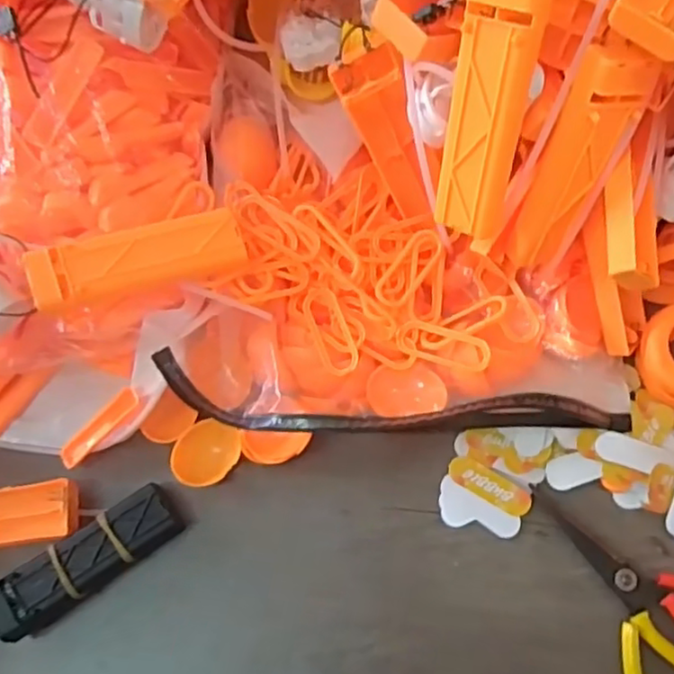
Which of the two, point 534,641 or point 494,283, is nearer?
point 534,641

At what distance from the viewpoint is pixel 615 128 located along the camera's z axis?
0.997ft

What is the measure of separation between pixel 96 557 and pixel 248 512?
87mm

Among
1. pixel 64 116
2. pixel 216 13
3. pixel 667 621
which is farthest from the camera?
pixel 216 13

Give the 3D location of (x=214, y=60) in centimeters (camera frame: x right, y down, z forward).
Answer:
(-7.1, -16.2, 42.3)

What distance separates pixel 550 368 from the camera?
37.8cm

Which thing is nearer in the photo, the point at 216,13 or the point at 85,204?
the point at 85,204

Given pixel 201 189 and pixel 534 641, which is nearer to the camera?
pixel 534 641

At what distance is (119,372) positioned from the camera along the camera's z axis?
39.9cm

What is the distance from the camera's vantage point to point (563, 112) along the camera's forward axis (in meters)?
0.303

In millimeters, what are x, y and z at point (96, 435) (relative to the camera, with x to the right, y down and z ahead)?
(-141, 62, 396)

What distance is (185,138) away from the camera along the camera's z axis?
1.320 feet

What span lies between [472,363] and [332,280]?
9.4cm

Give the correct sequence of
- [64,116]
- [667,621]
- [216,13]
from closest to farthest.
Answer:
[667,621]
[64,116]
[216,13]

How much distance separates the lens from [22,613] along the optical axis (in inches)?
14.04

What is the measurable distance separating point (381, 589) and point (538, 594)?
91 mm

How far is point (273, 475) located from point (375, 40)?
0.242 metres

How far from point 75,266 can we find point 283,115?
0.149 metres

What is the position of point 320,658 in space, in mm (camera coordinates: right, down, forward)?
(-9, 186, 356)

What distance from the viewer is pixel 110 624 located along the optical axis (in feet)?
1.222

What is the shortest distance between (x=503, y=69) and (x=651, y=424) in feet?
0.716

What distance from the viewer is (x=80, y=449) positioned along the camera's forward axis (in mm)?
396

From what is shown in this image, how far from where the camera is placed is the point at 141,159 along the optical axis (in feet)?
1.288
